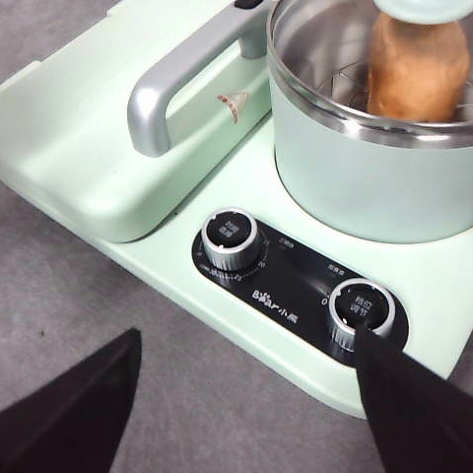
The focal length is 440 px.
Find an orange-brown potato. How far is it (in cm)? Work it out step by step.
Pixel: (415, 64)
Edges: (368, 63), (468, 76)
Apparent span = √((468 − 368)² + (76 − 63)²) = 101 px
Real span ≈ 5.5 cm
Depth = focal length × real span / apparent span = 440 × 5.5 / 101 = 24.0 cm
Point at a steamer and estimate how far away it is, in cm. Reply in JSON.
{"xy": [385, 188], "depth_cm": 22.6}
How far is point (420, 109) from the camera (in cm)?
24.1
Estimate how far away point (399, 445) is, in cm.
9.3
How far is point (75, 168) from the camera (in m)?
0.28
